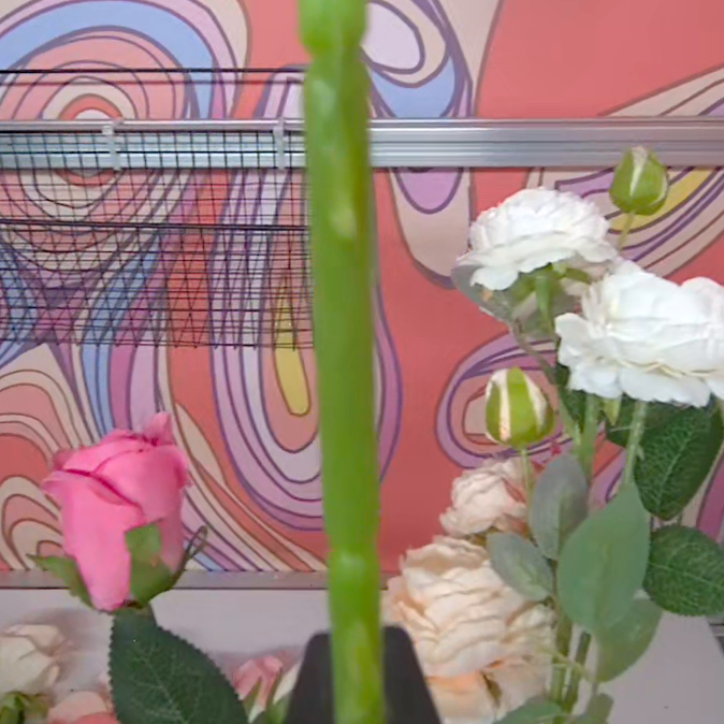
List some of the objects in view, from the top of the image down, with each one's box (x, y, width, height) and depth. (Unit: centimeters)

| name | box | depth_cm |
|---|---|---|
| white flower | [461, 187, 158, 104] | 32.3 |
| white flower | [440, 455, 92, 83] | 32.1 |

